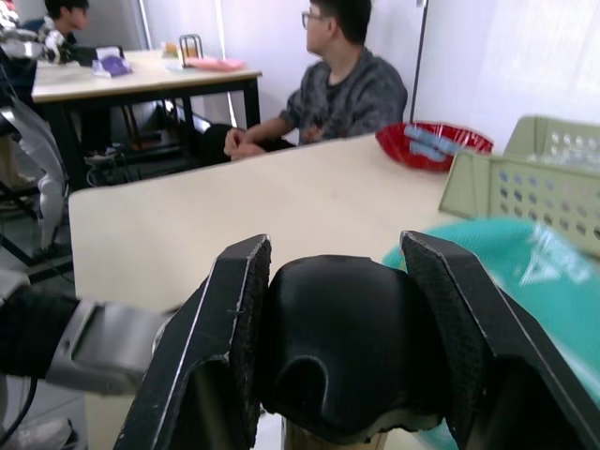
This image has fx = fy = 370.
> Tell me the distance from the viewpoint to pixel (303, 408). Tell me briefly.
Pixel (303, 408) is at a depth of 2.5 inches.
> Which one is closer to the lens, pixel (522, 264) or pixel (540, 116), in this image? Tell me briefly.
Looking at pixel (522, 264) and pixel (540, 116), what sits nearer the lens is pixel (522, 264).
> What is the true 3D distance from pixel (343, 74) to pixel (179, 284)? Tell me briefly.
Pixel (343, 74) and pixel (179, 284) are 38.1 inches apart.
> Which sits in front relative to the camera, pixel (179, 284) or pixel (76, 243)? Tell me briefly.
Of pixel (76, 243) and pixel (179, 284), the one nearer the lens is pixel (179, 284).
> Give the depth of pixel (343, 74) relative to the camera. Tell me briefly.
In this image, the depth of pixel (343, 74) is roughly 46.6 inches.
> Measure pixel (285, 333) to pixel (540, 116), straight line. Tell me briefly.
The segment joining pixel (285, 333) and pixel (540, 116) has a length of 28.3 inches.
> What's the range from the camera to pixel (285, 333)? Tell me briefly.
The camera sees pixel (285, 333) at a depth of 2.8 inches.
